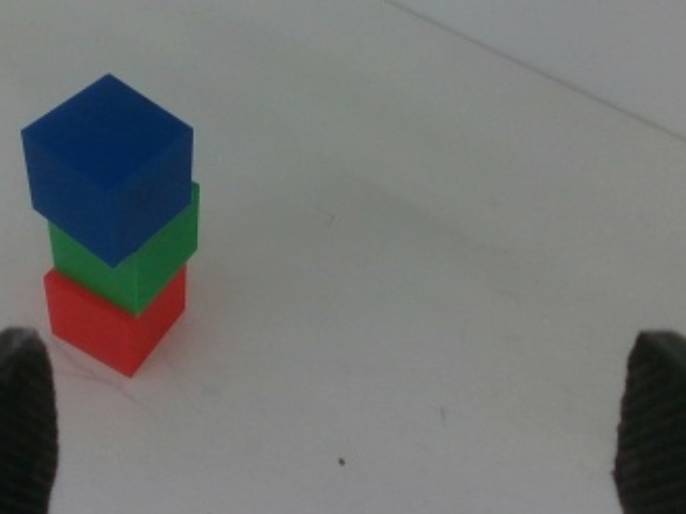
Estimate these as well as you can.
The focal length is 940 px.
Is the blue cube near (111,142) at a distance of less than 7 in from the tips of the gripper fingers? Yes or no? No
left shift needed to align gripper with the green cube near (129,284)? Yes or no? Yes
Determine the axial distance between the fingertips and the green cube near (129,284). 28.5 cm
